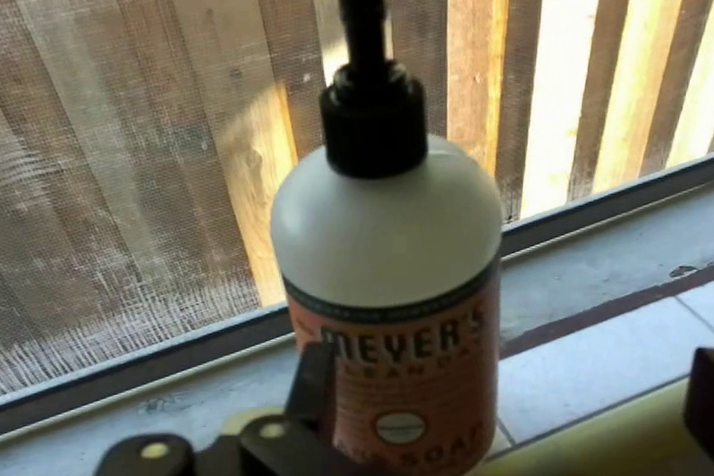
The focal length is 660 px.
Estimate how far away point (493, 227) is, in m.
0.179
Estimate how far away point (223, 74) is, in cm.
27.8
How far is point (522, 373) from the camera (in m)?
0.282
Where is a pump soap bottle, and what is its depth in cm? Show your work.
Location: (388, 206)
Opposite edges: (271, 222), (500, 228)
Apparent size = sqrt((500 - 271)^2 + (228 - 222)^2) = 229 px
Real size: about 6.3 cm
Depth = focal length * real size / apparent size = 660 * 6.3 / 229 = 18.2 cm
